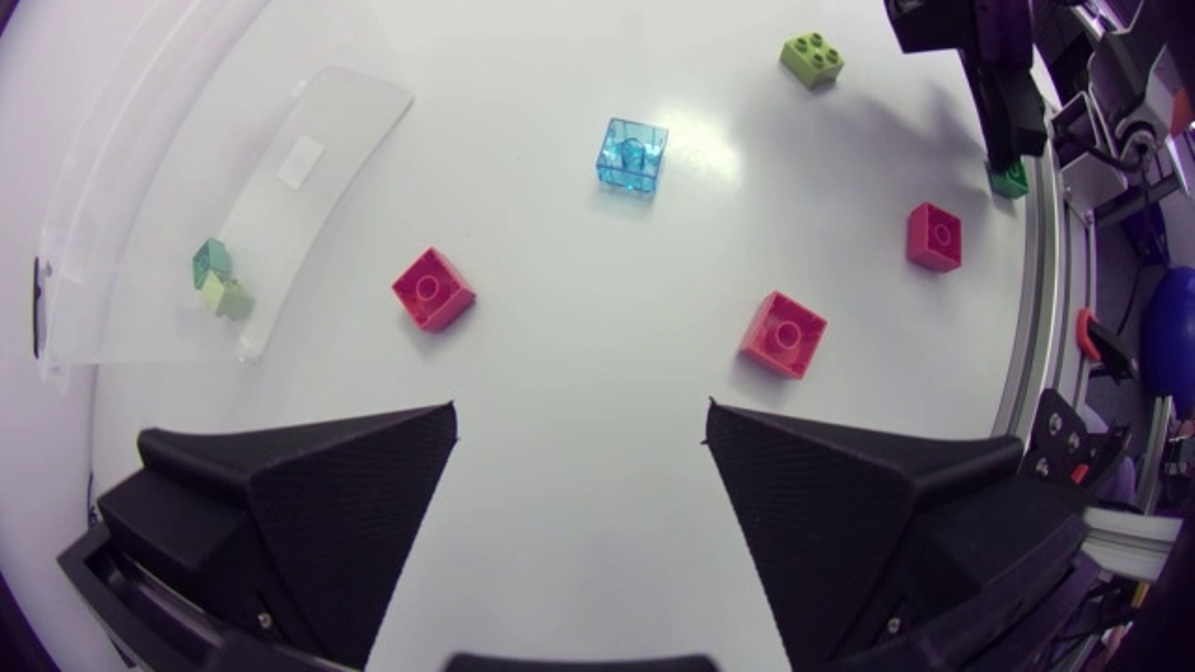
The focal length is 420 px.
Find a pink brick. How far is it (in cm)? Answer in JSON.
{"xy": [432, 288], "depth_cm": 21.5}
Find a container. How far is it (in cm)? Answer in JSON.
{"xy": [346, 114], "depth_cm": 26.8}
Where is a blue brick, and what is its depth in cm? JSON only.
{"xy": [633, 154], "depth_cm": 20.9}
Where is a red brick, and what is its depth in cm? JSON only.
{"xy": [783, 333], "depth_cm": 19.0}
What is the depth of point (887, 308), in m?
0.196
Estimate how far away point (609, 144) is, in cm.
21.1
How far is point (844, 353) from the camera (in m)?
0.196
